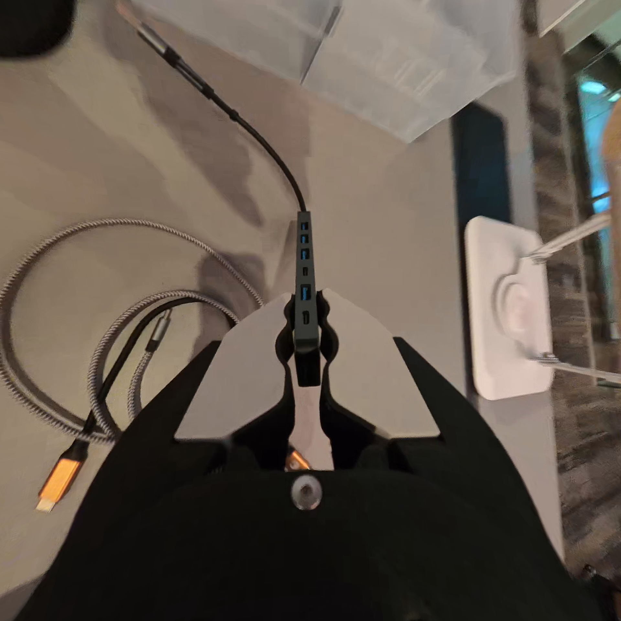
How far is the grey bench at column 386, row 268 from me, looking through this camera, in cm?
26.7 cm

please estimate depth for the orange-shelled plug at column 59, row 477
Measure in cm.
14.6 cm

Pick the nearer of the black pigtail lead at column 265, row 147 and the spot at column 203, row 356.
the spot at column 203, row 356

Distance of the USB hub at column 305, row 278 from the lens, in cm?
13.0 cm

What's the camera's distance to the spot at column 254, row 429, in cm?
6.6 cm

